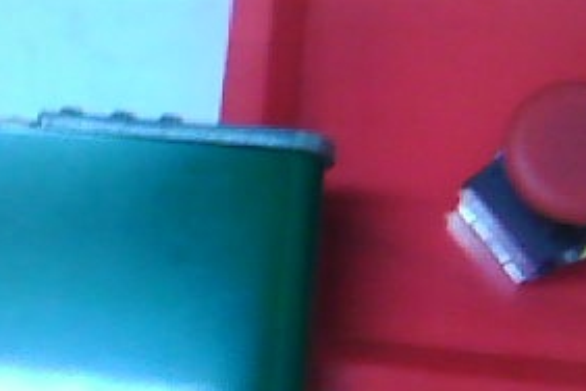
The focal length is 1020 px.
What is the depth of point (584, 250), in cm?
29.0
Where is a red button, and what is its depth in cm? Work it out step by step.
Pixel: (582, 144)
Edges: (582, 82), (582, 223)
Size in pixels = 223 − 82 = 141 px
Actual size ≈ 3.6 cm
Depth = focal length × actual size / size in pixels = 1020 × 3.6 / 141 = 26.0 cm
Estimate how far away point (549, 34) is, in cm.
34.6
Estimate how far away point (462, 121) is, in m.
0.341
